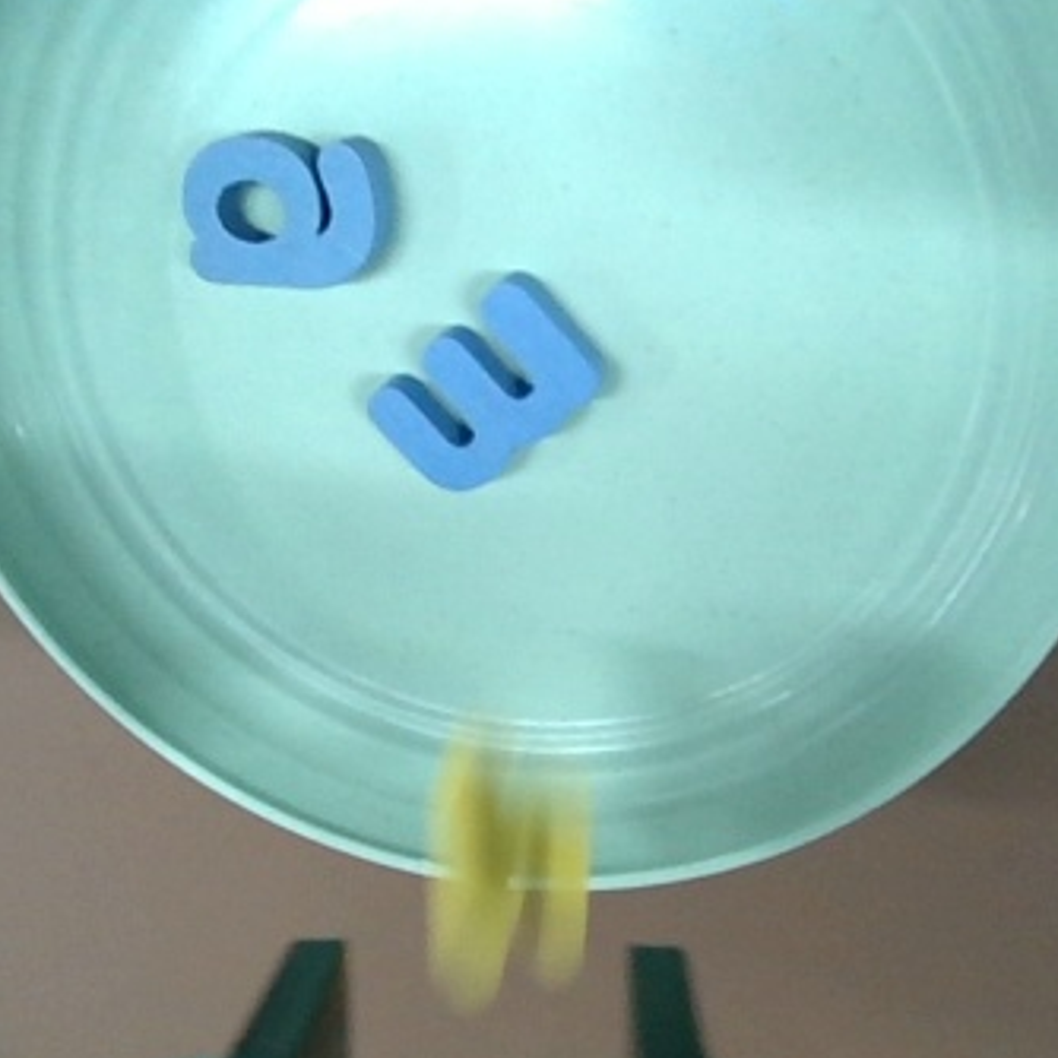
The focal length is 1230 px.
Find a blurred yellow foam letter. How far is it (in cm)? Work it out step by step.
Pixel: (511, 879)
Endpoints: (439, 873), (587, 879)
Apparent size = √((587 - 439)² + (879 - 873)²) = 148 px
True size ≈ 2.8 cm
Depth = focal length × true size / apparent size = 1230 × 2.8 / 148 = 23.3 cm
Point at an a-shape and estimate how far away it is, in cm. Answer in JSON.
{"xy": [293, 207], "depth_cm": 19.6}
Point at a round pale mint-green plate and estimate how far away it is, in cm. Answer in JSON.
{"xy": [803, 448], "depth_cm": 20.4}
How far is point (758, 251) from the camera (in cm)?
19.1
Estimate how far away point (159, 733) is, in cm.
23.4
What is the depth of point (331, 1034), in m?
0.153
